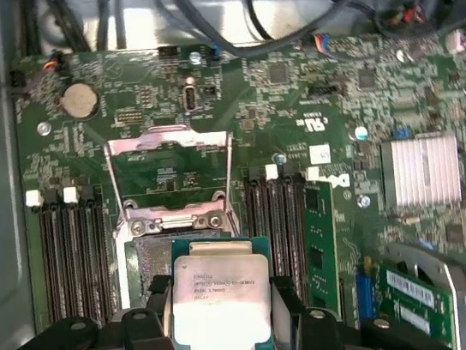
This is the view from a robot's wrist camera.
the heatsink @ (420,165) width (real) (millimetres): 49
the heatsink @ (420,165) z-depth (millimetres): 211
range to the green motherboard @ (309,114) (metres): 0.22
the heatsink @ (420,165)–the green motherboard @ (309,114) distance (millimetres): 76
